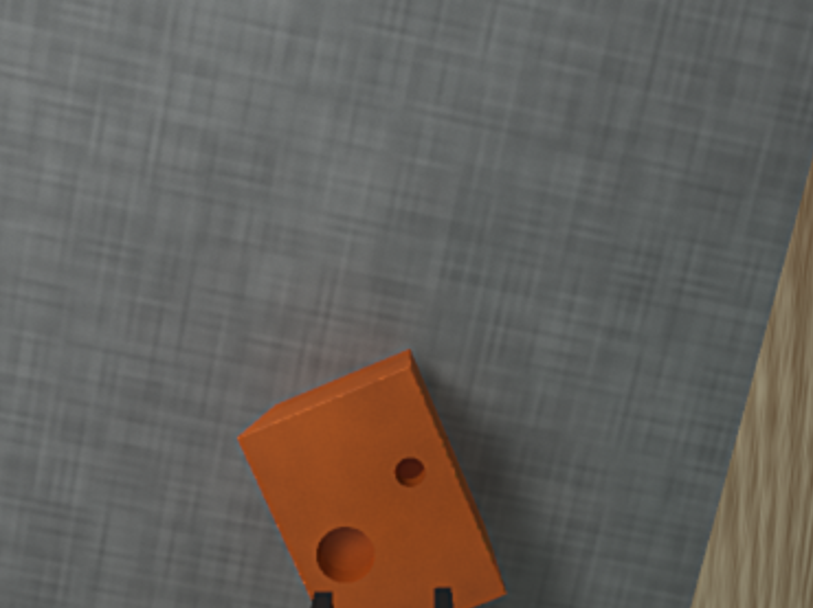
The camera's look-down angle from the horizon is 89 deg.
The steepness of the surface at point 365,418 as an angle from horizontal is 0 deg.
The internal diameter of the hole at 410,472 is 10mm.
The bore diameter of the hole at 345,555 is 19mm.
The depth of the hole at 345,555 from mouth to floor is 8mm.
